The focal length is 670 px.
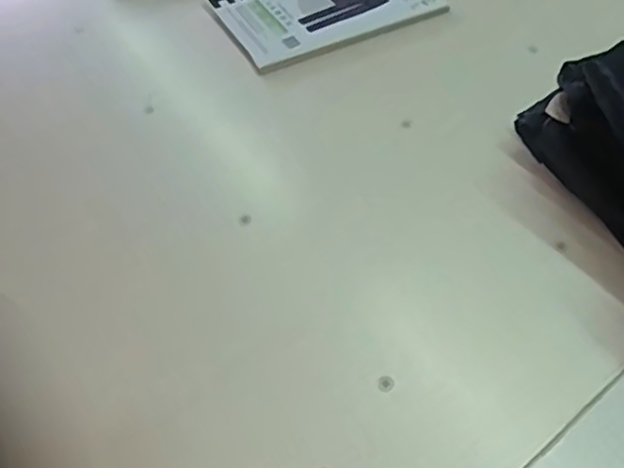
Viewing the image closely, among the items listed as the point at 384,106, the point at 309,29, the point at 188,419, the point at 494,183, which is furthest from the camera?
the point at 309,29

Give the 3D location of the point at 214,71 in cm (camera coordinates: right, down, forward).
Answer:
(-12.1, -21.1, 86.3)

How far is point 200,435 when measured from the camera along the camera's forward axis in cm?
59.8

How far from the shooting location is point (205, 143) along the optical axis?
0.783m

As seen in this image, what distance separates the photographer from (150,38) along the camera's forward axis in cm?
96.0

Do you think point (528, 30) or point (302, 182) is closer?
point (302, 182)

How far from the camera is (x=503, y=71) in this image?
2.681 feet

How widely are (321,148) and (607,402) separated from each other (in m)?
0.388

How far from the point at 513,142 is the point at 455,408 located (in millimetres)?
325

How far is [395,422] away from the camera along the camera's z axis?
56.6 centimetres

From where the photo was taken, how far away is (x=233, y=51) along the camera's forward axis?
879mm

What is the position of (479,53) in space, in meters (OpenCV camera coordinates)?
(0.224, -0.241, 0.845)

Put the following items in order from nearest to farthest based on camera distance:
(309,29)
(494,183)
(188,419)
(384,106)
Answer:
(188,419)
(494,183)
(384,106)
(309,29)

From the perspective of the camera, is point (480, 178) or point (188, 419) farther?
point (480, 178)

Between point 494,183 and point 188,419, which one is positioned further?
point 494,183

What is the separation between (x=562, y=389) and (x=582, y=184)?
0.211m

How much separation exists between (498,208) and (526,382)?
18.9 cm

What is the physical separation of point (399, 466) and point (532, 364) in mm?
143

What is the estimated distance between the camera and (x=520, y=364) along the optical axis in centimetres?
57.8

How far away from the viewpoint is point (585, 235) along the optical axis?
0.658 metres

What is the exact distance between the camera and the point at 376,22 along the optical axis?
35.38 inches

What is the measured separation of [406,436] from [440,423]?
1.19 inches

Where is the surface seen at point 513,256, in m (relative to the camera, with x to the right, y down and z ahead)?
(0.200, 0.022, 0.641)
